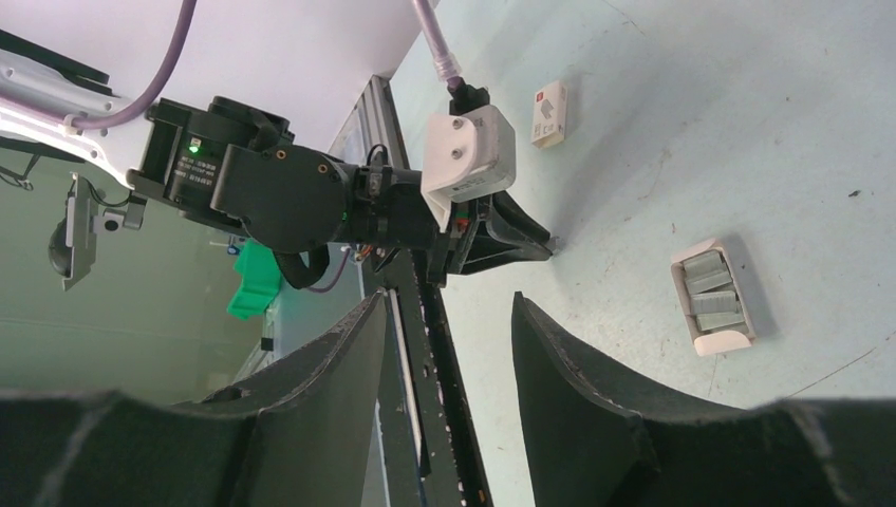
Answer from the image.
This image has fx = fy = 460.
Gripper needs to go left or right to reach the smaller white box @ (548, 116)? Right, no doubt.
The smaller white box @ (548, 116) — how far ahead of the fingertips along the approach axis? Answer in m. The smaller white box @ (548, 116): 0.272 m.
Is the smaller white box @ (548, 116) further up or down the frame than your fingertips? In the frame, the smaller white box @ (548, 116) appears further up.
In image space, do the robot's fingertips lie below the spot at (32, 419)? No.
